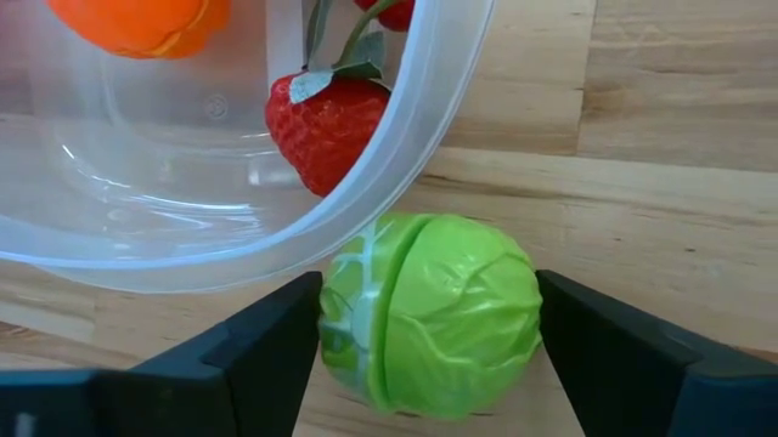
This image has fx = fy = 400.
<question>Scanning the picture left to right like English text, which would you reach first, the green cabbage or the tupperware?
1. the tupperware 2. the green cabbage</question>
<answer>1</answer>
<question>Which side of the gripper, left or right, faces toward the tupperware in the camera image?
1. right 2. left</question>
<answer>2</answer>
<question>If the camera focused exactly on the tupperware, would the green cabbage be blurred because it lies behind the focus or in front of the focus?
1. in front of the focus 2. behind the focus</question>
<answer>1</answer>
